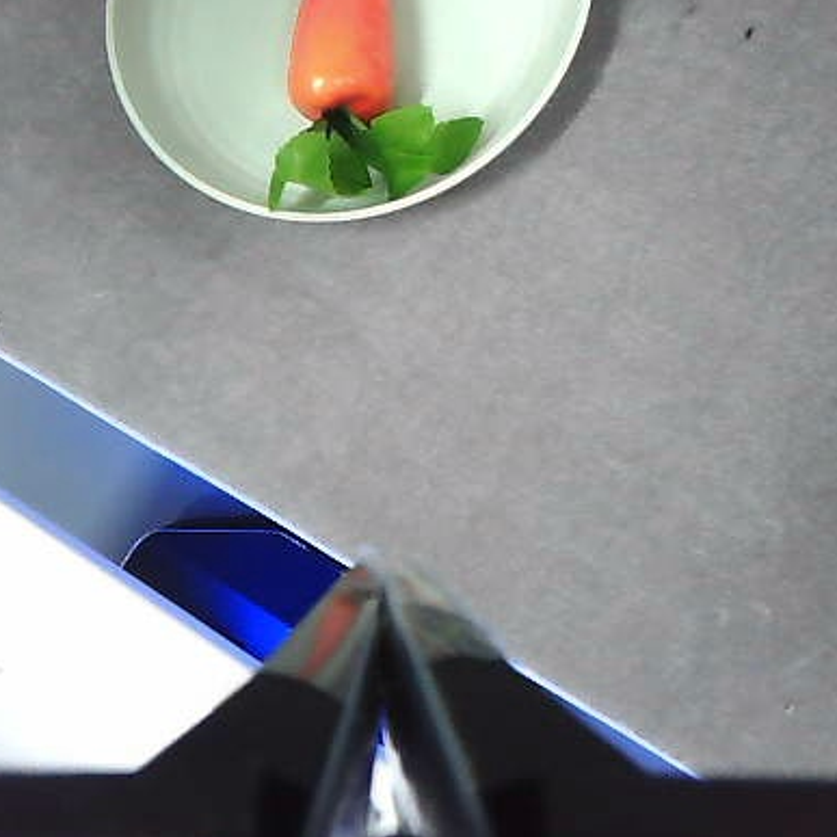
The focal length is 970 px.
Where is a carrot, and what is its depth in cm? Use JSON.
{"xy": [340, 46], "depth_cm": 36.8}
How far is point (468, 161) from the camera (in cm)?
36.8
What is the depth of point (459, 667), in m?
0.098
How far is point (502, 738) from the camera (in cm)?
8.5
